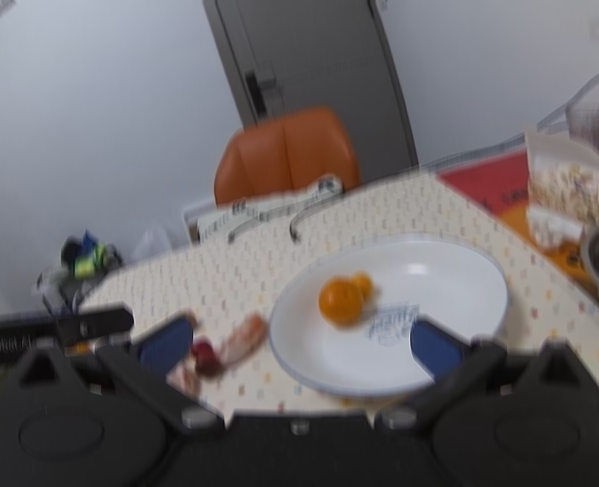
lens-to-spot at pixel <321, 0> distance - 1.478 m
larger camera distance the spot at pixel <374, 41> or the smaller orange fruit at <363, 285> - The spot at pixel <374, 41>
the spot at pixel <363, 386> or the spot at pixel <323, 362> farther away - The spot at pixel <323, 362>
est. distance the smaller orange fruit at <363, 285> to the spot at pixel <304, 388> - 0.117 m
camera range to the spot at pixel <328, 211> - 0.610 m
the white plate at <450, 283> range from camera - 0.300 m
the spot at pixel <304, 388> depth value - 0.264 m
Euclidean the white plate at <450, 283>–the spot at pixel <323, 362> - 0.140 m
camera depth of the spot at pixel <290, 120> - 1.043 m
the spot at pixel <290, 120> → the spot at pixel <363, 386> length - 0.953 m
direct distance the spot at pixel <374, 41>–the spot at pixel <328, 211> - 1.464 m
